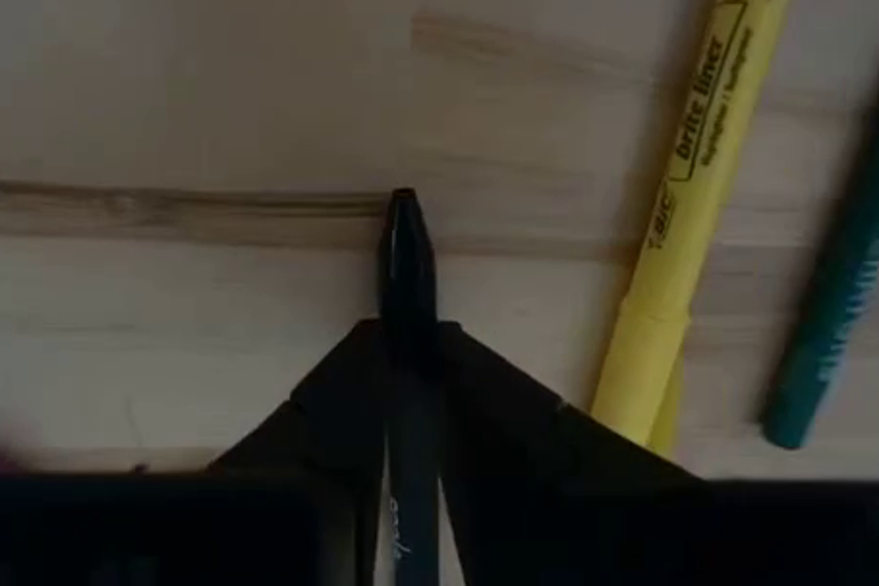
Q: Operator question: is the yellow highlighter seen at 700,142 to the gripper's left in this view?
A: no
Q: vertical offset, wrist-cam image, gripper line to the black pen seen at 406,267
Use cm. Number only. Positive means up.
A: 1.6
Q: How much does the wrist need to advance for the fingertips to be even with the green crayon seen at 866,258 in cm? Number only.
A: 1.1
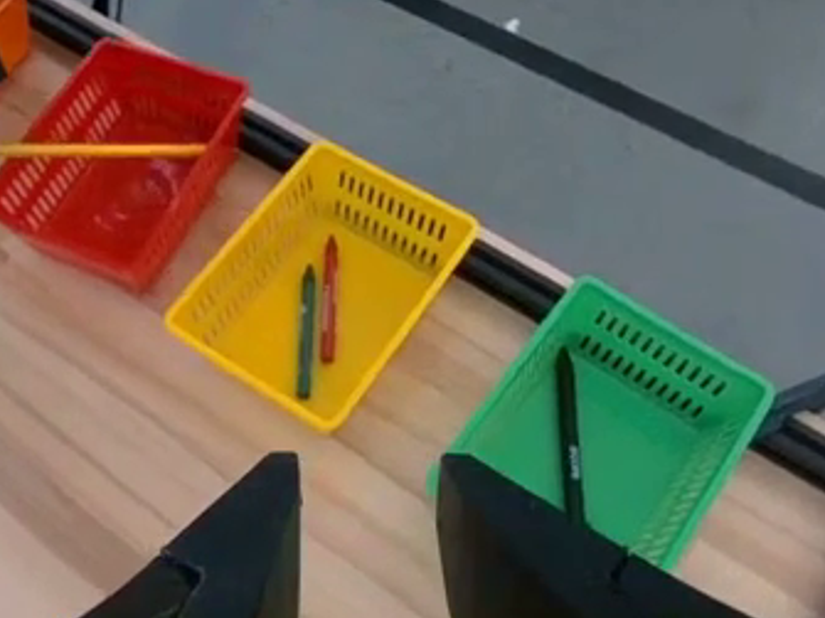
Q: Operator question: is the green bin seen at 619,432 to the gripper's left in this view?
A: no
Q: How much does the wrist need to advance for the fingertips to be even with the green bin seen at 619,432 in cm? Number only.
A: 30.9
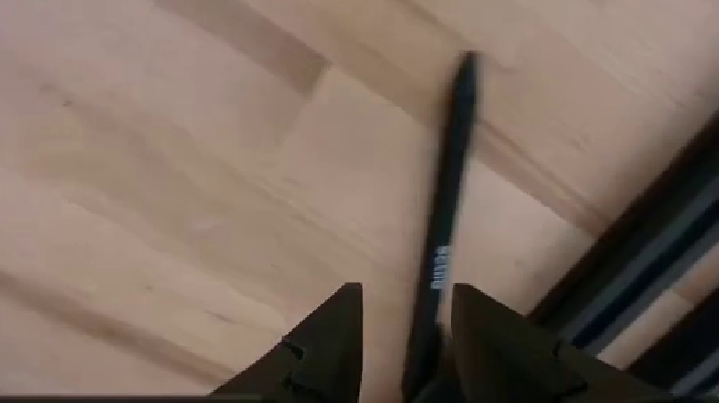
Q: Operator question: is the slim black pen seen at 440,270 to the gripper's left in this view?
A: no
Q: How much does the wrist need to advance for the fingertips to be even with the slim black pen seen at 440,270 in cm? Number only.
A: 5.7
